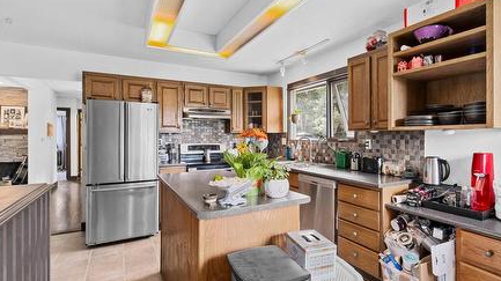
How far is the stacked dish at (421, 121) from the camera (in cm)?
239.6
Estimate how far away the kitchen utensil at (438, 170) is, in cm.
245.9
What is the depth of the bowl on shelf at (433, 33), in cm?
226.7
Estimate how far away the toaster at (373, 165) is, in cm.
328.8
